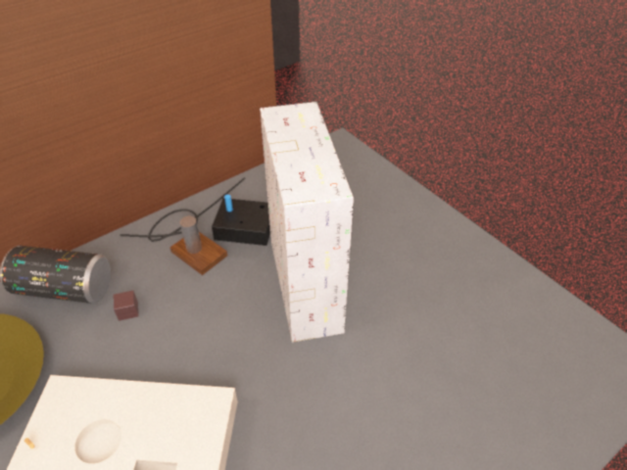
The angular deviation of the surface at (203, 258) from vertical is 90 deg.
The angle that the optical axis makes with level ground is 46 deg.
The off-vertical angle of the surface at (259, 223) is 90 deg.
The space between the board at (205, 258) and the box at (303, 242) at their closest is 3 inches.
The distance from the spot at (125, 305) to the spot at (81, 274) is 3 inches.
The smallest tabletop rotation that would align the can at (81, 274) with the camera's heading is 82 deg.
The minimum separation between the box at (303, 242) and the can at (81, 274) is 9 inches.
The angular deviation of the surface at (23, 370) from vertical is 65 deg.
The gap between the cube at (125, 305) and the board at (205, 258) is 3 inches.
